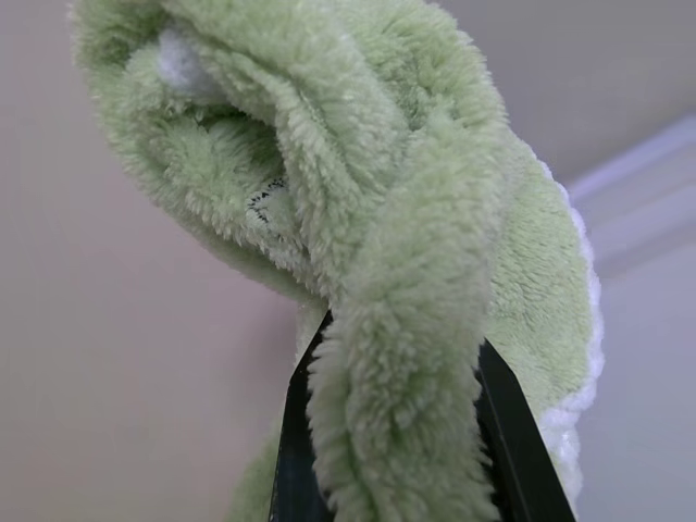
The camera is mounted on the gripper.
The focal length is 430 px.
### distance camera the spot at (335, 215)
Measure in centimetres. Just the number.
6.2

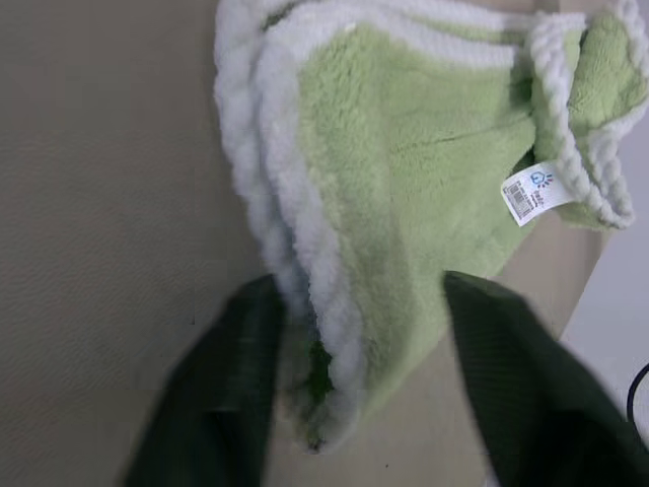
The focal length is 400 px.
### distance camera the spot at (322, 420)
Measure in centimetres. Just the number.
8.7

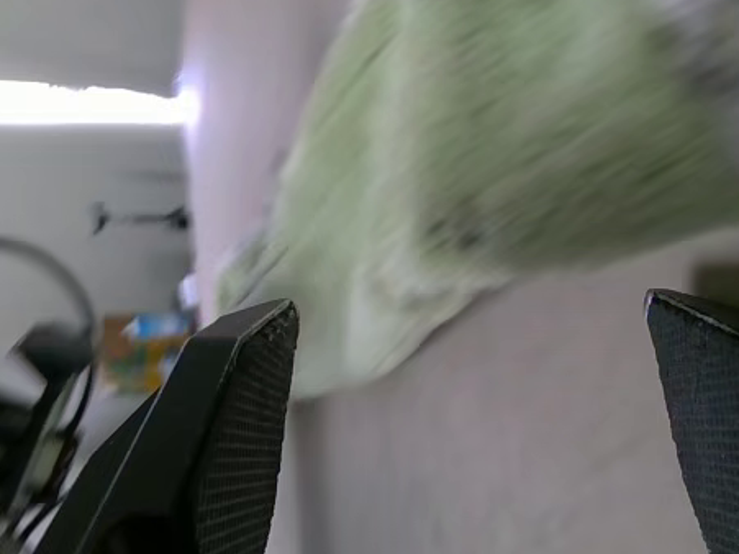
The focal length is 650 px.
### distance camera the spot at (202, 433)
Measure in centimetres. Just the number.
6.4

